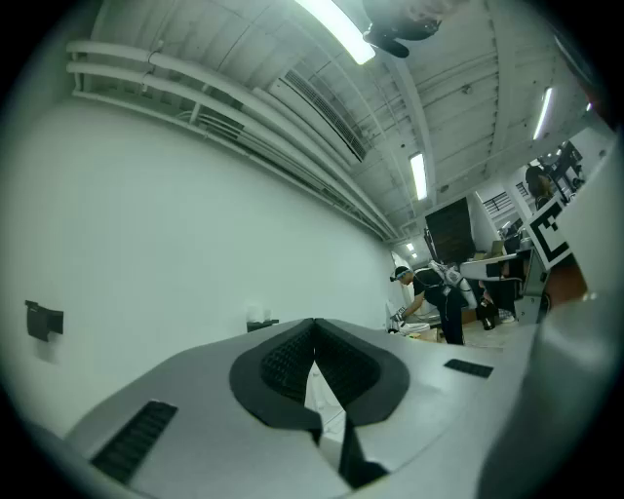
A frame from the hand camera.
Question: How far from the point at x=215, y=312 is the toilet paper roll at x=255, y=314, in inches?
Answer: roughly 9.7 inches

Question: So how far away from us is the point at x=232, y=249 in this picture, in inches?
Answer: I'd estimate 35.3 inches.

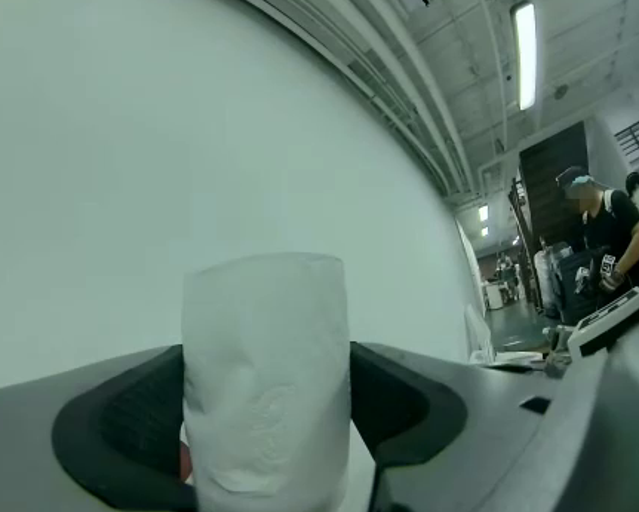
Question: How far from the point at x=125, y=48 is the roll at x=264, y=367, in inches?
Answer: roughly 22.6 inches

Question: So how far away from us is the roll at x=264, y=367 in this picture, in inches?
Answer: I'd estimate 2.7 inches.

